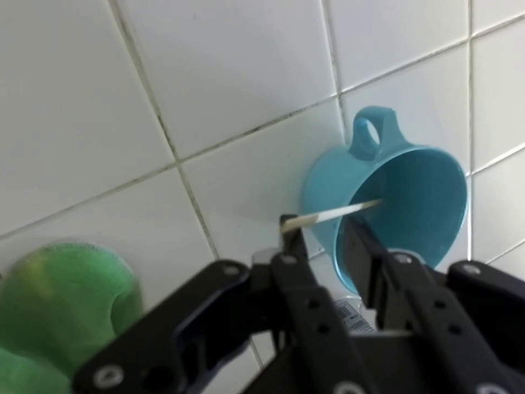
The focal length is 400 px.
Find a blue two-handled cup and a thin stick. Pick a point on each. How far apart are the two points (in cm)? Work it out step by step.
Blue two-handled cup: pixel (329, 181), depth ≈ 24.0 cm
Thin stick: pixel (336, 214), depth ≈ 21.9 cm
Offset across the image ≈ 1.9 cm
Depth offset = 24.0 - 21.9 = 2.1 cm
Total distance = √(offset across the image² + depth offset²) = √(1.9² + 2.1²) = 2.8 cm
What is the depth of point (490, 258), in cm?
39.3
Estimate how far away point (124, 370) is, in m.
0.083
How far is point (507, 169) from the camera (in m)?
0.352
